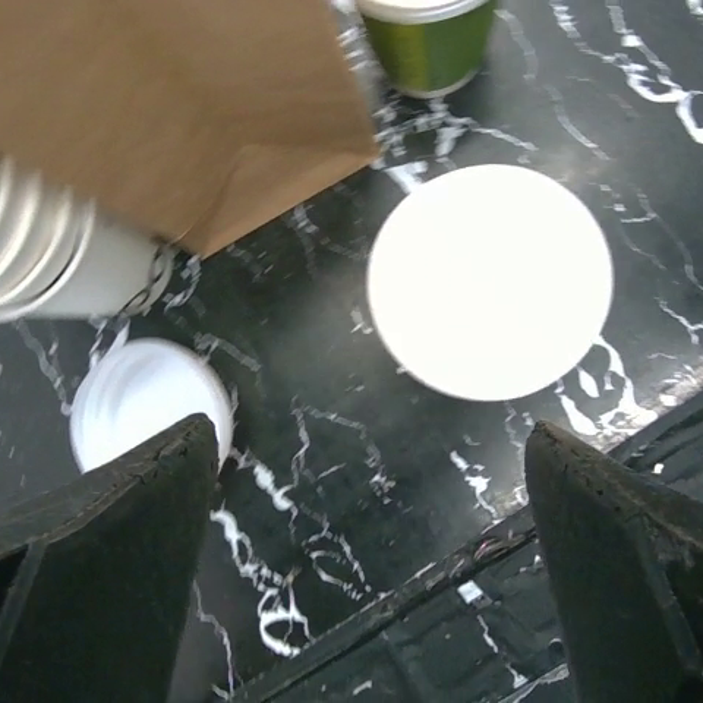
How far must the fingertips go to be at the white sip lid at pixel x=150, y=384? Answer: Roughly 21.7 centimetres
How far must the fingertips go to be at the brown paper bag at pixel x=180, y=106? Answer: Roughly 16.1 centimetres
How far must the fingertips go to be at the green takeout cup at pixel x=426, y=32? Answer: Roughly 20.1 centimetres
